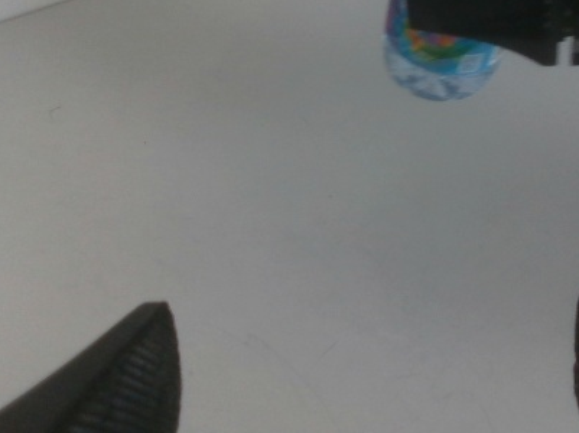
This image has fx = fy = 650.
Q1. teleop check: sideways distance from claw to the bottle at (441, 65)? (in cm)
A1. right 3.2

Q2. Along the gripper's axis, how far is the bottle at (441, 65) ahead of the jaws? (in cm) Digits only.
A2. 19.8

